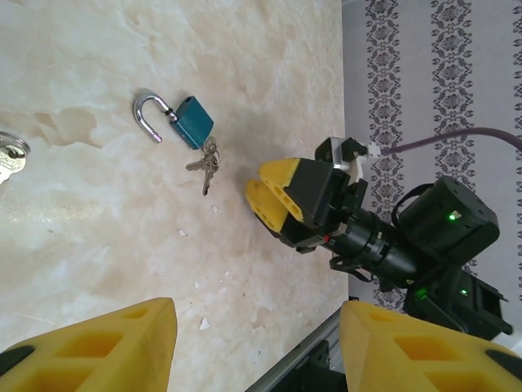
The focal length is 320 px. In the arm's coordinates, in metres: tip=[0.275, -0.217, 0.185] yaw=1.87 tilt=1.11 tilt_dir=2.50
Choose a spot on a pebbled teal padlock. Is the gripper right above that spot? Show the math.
Pebbled teal padlock: at (191, 122)
Going straight down, the gripper lands at: (5, 272)
Error right in the image ≈ 0.126 m
Error up in the image ≈ 0.122 m
Image right, in the arm's axes = (cos(yaw), sin(yaw)) = (cos(1.87), sin(1.87)) = (-0.295, 0.956)
Image up, in the arm's axes = (-sin(yaw), cos(yaw)) = (-0.956, -0.295)
Move = error right × image right + error up × image up = 0.126 × (-0.295, 0.956) + 0.122 × (-0.956, -0.295) = (-0.154, 0.084) m
Goal = tip + move = (0.275, -0.217) + (-0.154, 0.084) = (0.121, -0.133) m
Length of the move = √((-0.154)² + 0.084²) = 0.175 m
Lined up (within 0.02 m)? 0.175 ≥ 0.02, so no
